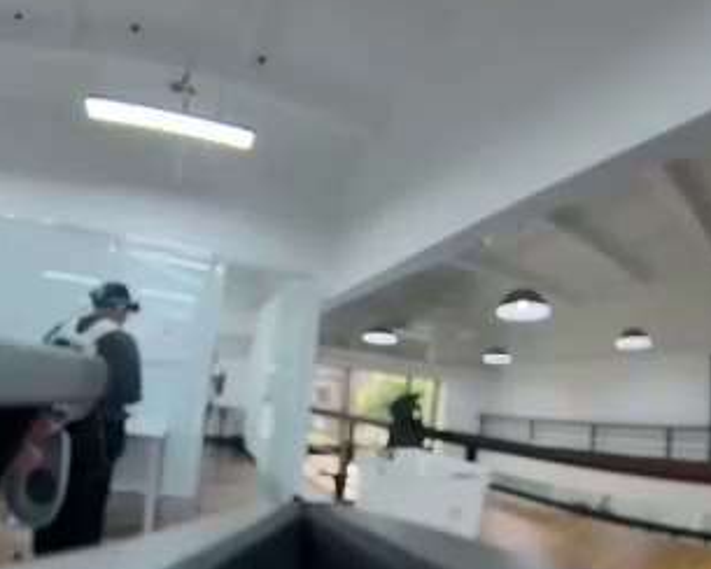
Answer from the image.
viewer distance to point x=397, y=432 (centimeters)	197.0
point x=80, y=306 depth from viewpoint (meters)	2.650
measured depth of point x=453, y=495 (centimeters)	79.5
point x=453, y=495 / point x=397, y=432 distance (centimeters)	122.3
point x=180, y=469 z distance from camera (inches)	105.8
